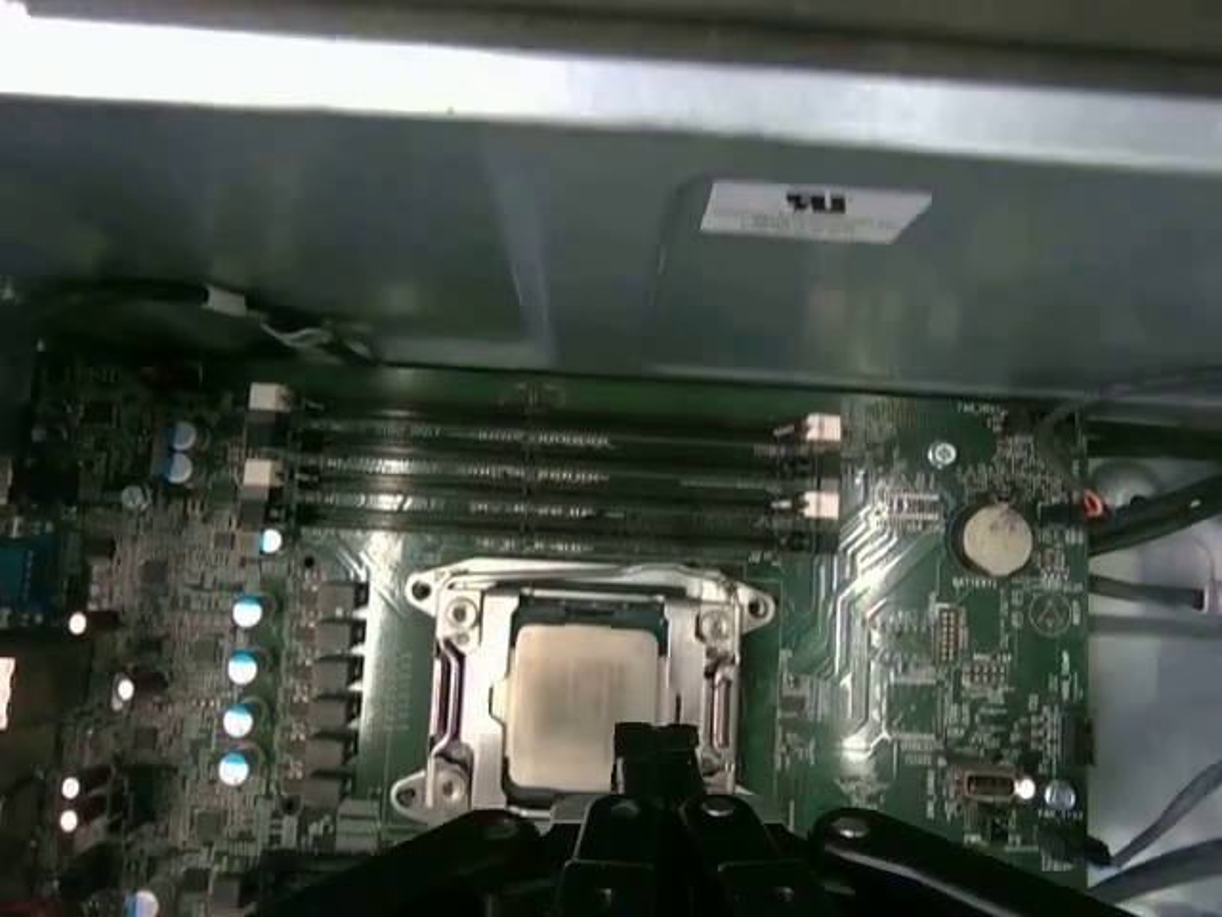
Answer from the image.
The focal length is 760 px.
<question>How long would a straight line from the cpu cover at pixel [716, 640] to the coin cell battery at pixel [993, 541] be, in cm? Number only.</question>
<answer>8.2</answer>
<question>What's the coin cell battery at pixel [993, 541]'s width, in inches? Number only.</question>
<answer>0.9</answer>
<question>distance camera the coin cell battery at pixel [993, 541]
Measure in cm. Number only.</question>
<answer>21.0</answer>
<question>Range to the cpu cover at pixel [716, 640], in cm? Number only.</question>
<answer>20.6</answer>
